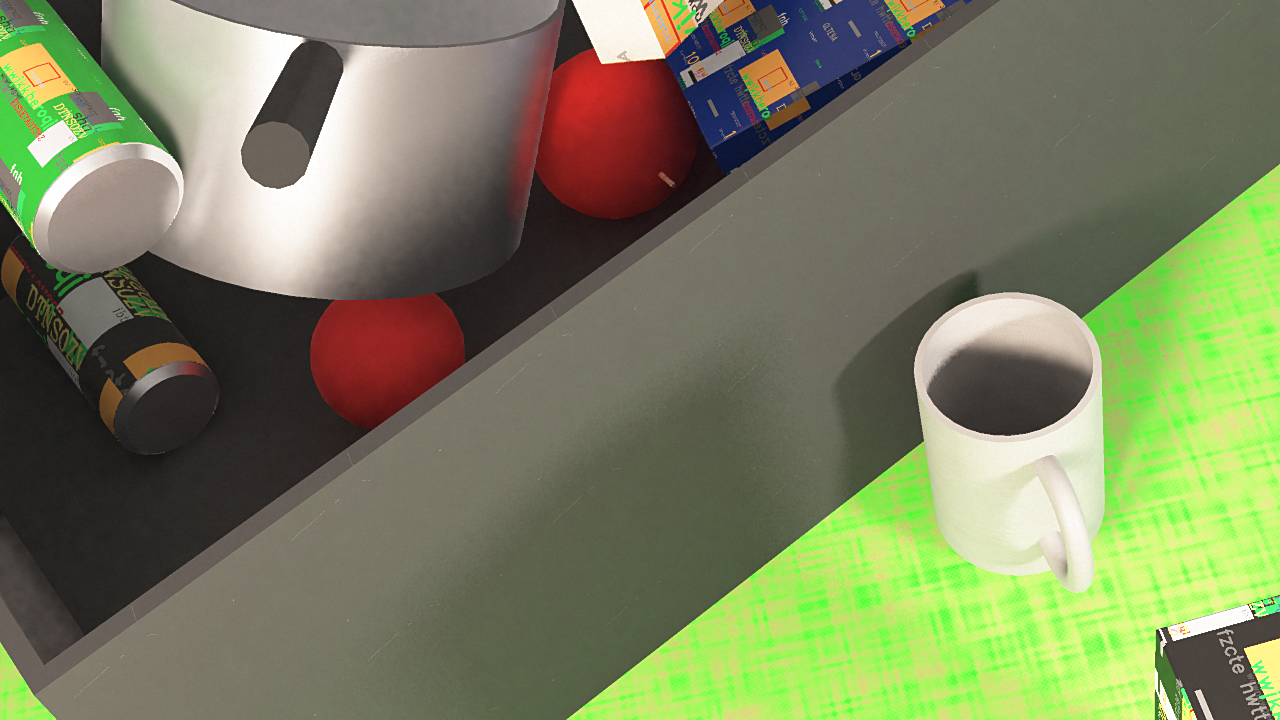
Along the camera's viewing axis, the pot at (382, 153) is 32.7 in out.
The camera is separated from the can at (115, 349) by 36.8 in.
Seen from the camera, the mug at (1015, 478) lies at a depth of 30.7 in.
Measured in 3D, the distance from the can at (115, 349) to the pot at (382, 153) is 7.4 in.
